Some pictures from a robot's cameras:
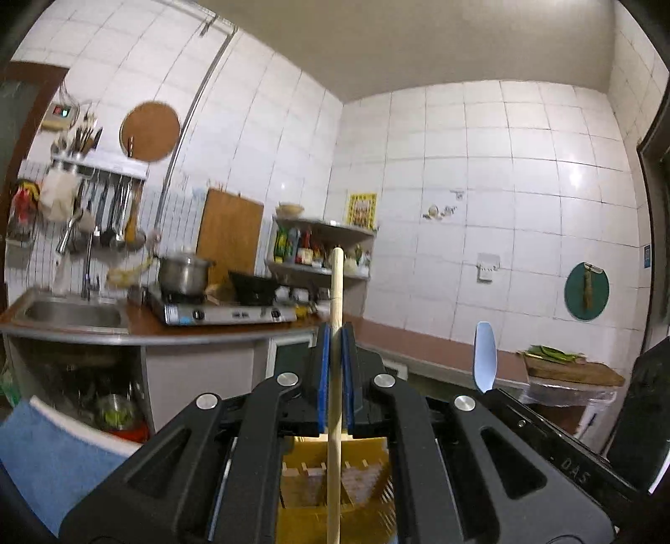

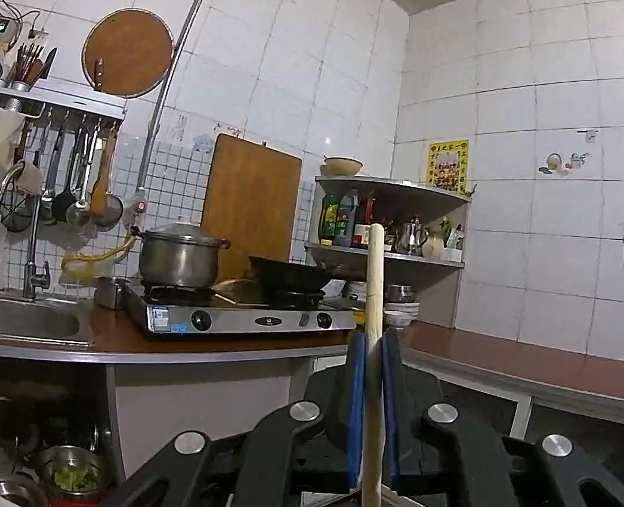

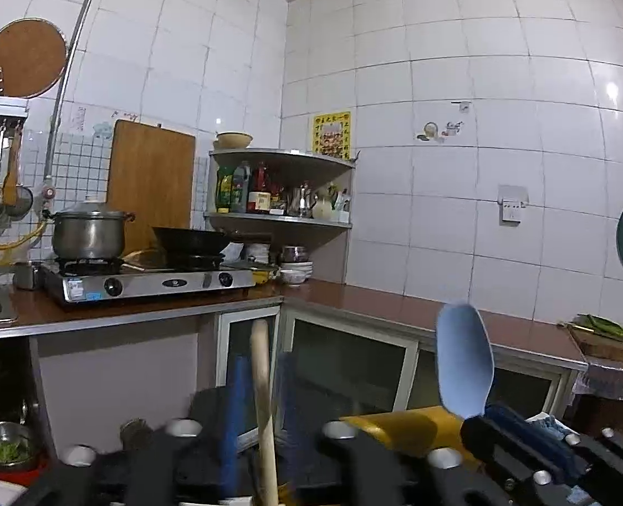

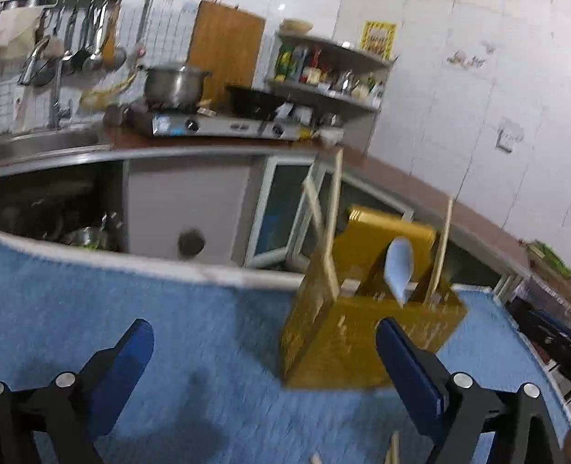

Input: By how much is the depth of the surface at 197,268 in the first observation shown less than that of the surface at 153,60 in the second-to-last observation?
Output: 0.31 m
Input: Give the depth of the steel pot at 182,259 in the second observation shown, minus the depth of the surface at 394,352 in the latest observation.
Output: 0.90 m
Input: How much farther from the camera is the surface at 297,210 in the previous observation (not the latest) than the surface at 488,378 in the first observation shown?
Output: 1.52 m
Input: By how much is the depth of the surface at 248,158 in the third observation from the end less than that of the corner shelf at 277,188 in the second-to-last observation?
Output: 0.26 m
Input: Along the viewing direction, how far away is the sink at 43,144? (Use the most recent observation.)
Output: 0.66 m
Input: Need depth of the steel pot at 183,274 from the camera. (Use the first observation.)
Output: 0.97 m
